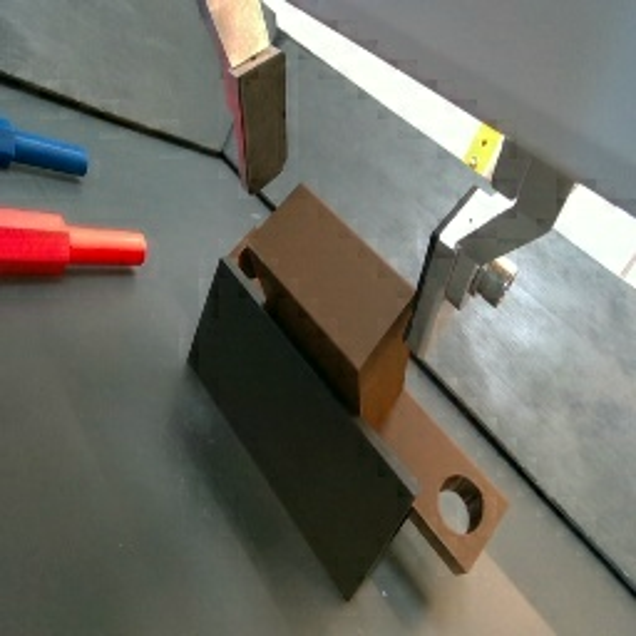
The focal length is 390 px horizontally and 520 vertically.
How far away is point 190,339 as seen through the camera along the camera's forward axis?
221 mm

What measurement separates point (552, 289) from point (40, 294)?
16.65 inches

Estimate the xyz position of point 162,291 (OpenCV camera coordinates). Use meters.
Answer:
(-0.091, -0.013, 0.239)

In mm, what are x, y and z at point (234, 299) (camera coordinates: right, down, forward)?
(-36, -8, 184)

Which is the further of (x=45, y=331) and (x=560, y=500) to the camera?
(x=560, y=500)

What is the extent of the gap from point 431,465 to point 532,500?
7.37 inches

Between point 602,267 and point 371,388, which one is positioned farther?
point 602,267

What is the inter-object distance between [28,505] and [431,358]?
0.323 meters

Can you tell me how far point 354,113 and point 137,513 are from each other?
47.4 cm

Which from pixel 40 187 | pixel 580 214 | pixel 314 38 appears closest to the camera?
pixel 40 187

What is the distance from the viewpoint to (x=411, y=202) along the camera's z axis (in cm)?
44.9

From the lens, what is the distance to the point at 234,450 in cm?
18.2

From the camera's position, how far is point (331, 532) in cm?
15.9

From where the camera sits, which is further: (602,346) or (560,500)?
(602,346)

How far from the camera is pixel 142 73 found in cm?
41.8

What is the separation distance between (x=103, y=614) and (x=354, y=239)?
120mm

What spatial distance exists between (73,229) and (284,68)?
0.131 meters

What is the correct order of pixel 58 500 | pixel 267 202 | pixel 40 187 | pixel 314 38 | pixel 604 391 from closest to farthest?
pixel 58 500, pixel 40 187, pixel 604 391, pixel 267 202, pixel 314 38

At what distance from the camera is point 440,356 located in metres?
0.372

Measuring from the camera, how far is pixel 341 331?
0.133 metres

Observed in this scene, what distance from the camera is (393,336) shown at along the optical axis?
13.9 centimetres

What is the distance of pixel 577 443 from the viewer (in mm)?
329

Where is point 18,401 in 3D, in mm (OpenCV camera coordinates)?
(-108, 22, 142)
